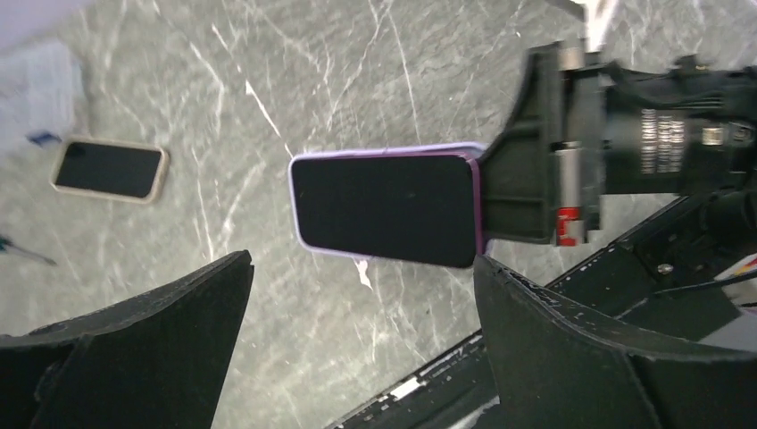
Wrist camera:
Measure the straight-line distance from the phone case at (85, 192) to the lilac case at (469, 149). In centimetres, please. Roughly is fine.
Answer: 51
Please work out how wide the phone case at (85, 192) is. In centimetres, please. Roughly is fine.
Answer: 8
